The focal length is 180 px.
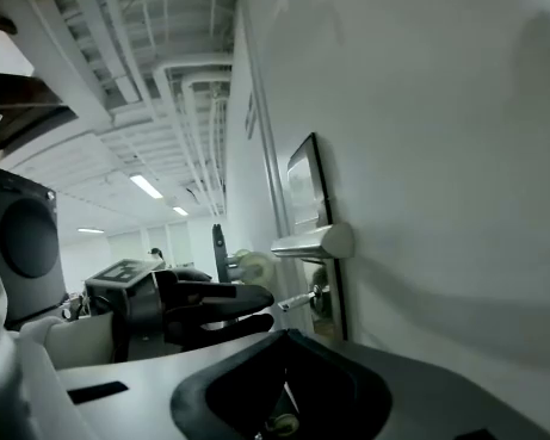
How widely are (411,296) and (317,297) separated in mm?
129

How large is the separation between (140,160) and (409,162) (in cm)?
322.0

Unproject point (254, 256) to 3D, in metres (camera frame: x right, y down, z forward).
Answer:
(-0.069, 0.123, 0.591)

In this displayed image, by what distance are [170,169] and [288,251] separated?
10.947ft

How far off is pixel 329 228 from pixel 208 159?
2.70m

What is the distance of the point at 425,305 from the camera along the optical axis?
0.310 ft

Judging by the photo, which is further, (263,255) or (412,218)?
(263,255)

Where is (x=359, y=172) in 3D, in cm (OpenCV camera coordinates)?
(7.4, -4.4, 14.8)

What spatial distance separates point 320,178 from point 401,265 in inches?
4.94

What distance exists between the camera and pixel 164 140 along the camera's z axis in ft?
6.78

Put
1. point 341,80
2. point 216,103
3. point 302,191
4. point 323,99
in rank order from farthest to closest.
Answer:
point 216,103 → point 302,191 → point 323,99 → point 341,80

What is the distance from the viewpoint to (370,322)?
14.8 cm

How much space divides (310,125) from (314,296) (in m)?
0.22

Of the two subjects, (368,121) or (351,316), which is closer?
(368,121)

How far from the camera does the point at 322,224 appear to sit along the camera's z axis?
196mm

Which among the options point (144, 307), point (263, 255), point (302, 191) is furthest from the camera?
point (263, 255)

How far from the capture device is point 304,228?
0.23 metres

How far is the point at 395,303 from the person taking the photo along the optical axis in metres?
0.12

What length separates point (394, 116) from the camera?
0.346 ft

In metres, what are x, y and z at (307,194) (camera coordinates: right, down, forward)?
(0.039, -0.031, 0.216)

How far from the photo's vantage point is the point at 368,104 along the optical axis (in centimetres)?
12.5

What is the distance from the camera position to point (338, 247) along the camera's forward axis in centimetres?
9.5

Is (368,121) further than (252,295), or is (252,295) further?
(252,295)
